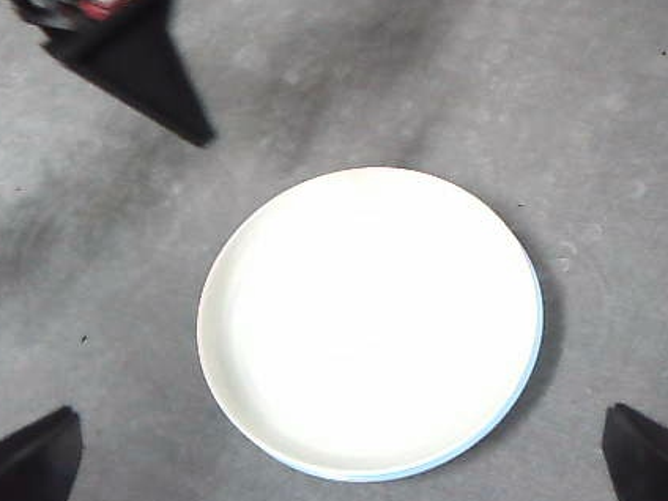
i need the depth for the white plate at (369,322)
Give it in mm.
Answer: 445 mm
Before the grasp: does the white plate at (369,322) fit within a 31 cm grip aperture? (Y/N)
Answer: Y
